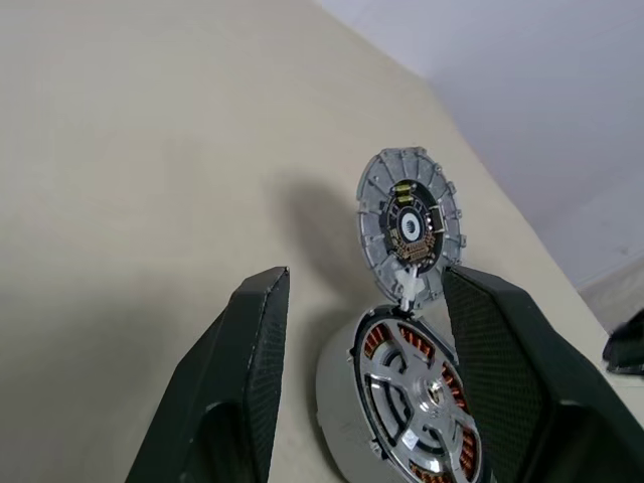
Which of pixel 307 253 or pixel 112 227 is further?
pixel 307 253

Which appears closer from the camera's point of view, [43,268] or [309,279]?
[43,268]

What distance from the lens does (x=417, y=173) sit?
0.716 feet

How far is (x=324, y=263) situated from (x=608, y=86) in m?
0.90

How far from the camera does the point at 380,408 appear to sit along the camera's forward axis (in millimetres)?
144

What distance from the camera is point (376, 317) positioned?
174mm

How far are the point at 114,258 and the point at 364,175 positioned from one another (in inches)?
4.55

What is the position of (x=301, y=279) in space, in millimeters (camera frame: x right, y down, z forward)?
(-10, 18, 202)

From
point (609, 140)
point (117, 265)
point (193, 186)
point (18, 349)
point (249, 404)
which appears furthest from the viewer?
point (609, 140)

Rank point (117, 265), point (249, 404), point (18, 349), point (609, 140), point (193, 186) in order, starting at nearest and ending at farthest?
point (249, 404), point (18, 349), point (117, 265), point (193, 186), point (609, 140)

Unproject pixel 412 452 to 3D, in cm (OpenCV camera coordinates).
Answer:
(3.2, 7.4, 13.9)

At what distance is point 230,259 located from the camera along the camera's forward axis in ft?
0.58

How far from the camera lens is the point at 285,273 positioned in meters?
0.10

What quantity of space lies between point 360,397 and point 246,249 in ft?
0.28

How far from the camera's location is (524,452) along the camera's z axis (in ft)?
0.21

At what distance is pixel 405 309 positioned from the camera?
187 millimetres

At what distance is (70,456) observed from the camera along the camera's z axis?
0.10 m

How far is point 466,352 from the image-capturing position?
0.297 feet

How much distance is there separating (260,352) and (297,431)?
0.307 ft

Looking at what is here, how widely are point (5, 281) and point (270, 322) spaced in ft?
0.29

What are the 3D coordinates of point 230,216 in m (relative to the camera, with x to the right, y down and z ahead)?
(-0.044, -0.013, 0.192)

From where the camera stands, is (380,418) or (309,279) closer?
(380,418)

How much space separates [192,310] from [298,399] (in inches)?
2.14
